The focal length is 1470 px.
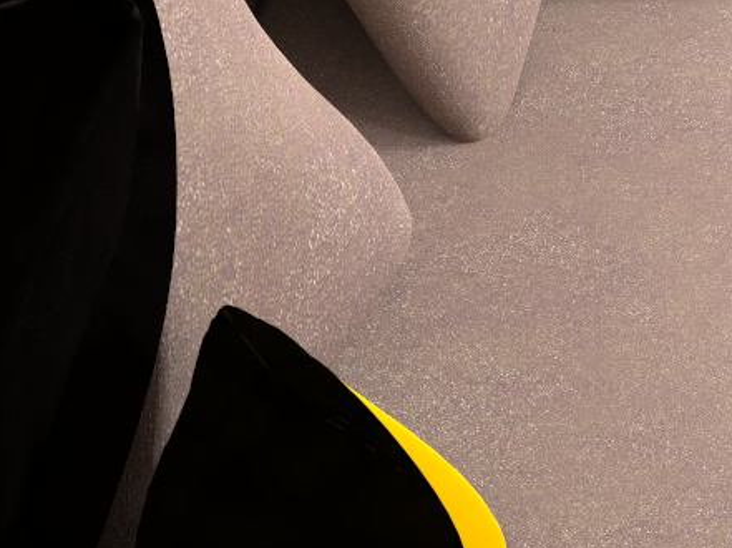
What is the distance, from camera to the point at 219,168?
920 mm

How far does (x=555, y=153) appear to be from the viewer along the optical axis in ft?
4.27

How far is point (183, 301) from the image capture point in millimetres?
897

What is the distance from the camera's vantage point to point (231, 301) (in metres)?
0.94

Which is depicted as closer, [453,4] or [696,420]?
[696,420]

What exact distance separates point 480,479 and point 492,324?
0.15 m

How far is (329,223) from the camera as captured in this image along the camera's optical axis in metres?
1.06

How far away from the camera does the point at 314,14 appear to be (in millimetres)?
1452

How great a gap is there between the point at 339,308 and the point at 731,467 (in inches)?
12.5

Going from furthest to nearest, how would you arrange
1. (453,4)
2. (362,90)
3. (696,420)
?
(362,90)
(453,4)
(696,420)

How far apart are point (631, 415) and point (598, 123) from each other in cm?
32

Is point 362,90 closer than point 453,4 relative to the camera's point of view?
No

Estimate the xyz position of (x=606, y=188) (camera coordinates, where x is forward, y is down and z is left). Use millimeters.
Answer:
(1268, -74, -208)

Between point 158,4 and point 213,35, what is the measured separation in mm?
55

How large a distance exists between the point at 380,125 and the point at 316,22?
160mm

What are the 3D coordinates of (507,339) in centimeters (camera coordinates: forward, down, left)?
(117, 5, -11)

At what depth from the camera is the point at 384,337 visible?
3.85ft

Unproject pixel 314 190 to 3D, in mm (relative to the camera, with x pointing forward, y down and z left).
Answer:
(1035, -58, 35)

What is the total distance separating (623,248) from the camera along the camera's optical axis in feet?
4.01

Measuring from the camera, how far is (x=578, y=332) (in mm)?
1168

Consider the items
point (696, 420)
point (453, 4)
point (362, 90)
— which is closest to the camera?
point (696, 420)

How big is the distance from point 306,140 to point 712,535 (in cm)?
41
